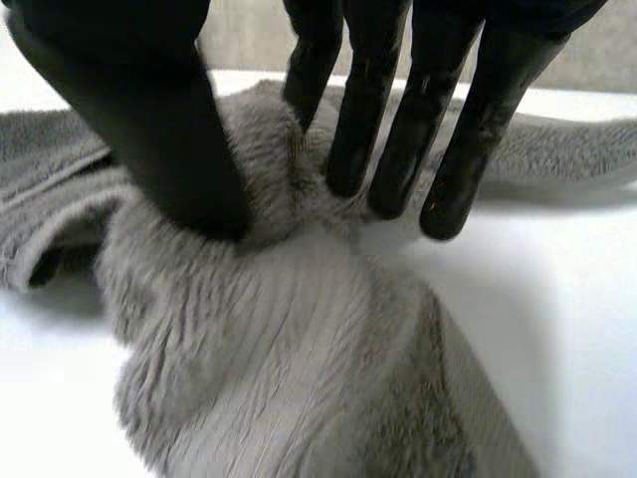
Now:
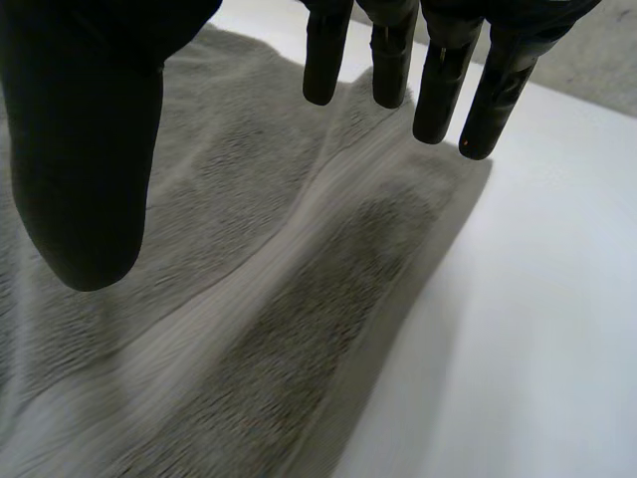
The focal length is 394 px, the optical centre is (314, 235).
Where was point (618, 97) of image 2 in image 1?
out of view
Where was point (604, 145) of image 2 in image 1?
out of view
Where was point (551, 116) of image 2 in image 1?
out of view
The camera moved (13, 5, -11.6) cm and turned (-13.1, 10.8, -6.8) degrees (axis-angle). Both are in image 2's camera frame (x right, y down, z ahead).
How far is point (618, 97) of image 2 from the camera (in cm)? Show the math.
Same point in image 1: out of view, so can't triangulate
Depth by eye ~ 53.8 cm
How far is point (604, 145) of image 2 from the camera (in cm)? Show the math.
Same point in image 1: out of view, so can't triangulate
Depth by eye ~ 44.7 cm
